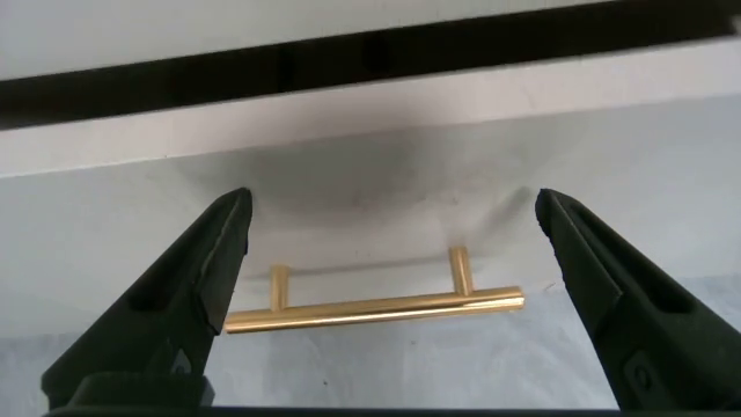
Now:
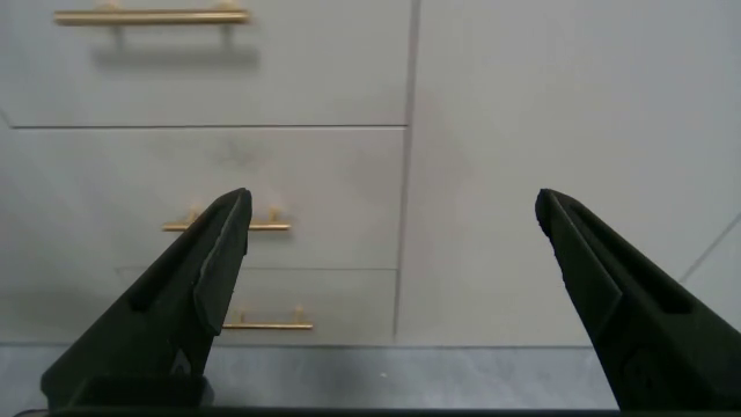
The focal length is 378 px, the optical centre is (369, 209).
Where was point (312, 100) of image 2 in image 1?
out of view
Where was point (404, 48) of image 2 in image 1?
out of view
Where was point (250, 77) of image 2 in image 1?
out of view
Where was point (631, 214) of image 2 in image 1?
out of view
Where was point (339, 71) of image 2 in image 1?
out of view
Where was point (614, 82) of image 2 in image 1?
out of view
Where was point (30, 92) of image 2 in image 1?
out of view
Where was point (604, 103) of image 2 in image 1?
out of view
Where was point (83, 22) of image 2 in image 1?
out of view
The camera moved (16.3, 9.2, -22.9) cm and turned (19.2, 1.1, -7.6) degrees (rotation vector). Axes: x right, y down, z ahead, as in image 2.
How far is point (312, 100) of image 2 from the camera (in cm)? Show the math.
Same point in image 1: out of view, so can't triangulate
Depth ≈ 33.5 cm
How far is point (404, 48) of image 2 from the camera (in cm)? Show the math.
Same point in image 1: out of view, so can't triangulate
Depth ≈ 30.0 cm
